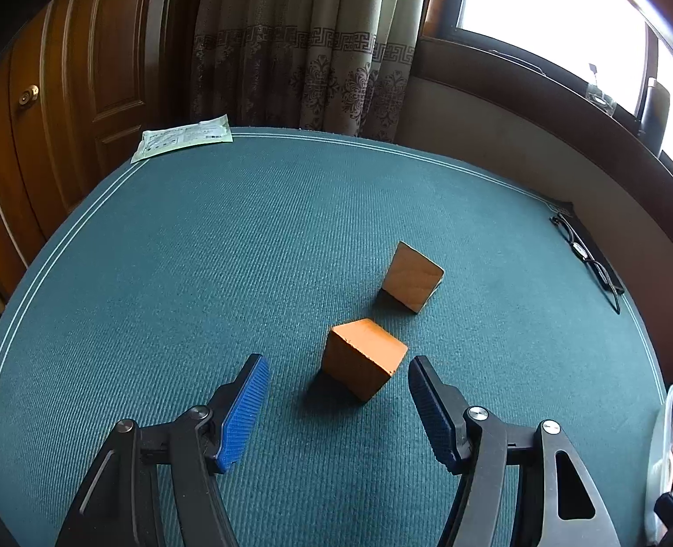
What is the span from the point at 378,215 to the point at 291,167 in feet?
0.37

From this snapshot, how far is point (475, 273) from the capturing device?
20.0 centimetres

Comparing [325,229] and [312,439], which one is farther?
[325,229]

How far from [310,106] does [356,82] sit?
0.13 metres

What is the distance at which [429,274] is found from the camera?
140 mm

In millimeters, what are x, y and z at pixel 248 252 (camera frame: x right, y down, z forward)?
(-61, -15, 179)

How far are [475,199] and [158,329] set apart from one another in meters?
0.35

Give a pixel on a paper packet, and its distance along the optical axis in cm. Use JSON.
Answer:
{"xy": [181, 137], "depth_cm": 30.3}

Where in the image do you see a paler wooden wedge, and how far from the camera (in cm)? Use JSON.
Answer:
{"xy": [412, 277], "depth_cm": 15.0}

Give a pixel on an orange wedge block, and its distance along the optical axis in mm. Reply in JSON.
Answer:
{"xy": [362, 358], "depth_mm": 103}

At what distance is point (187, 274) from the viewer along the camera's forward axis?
0.16m

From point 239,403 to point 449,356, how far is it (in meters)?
0.12

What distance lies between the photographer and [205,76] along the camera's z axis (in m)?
0.54

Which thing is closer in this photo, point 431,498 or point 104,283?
point 431,498

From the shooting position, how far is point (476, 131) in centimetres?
47.1

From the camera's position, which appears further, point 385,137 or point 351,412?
point 385,137

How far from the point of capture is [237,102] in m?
0.58

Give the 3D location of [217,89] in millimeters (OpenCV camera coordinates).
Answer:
(-323, -509, 559)

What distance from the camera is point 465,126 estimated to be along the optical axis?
483 mm

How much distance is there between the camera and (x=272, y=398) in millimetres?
116
